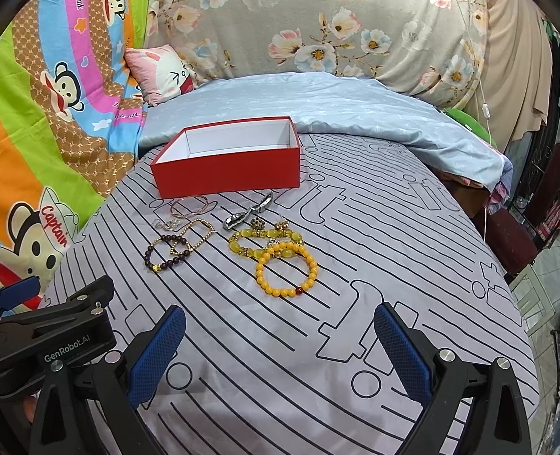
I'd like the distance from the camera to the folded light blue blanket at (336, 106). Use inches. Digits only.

25.5

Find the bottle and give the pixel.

Not visible

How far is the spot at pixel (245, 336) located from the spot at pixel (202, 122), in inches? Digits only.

21.4

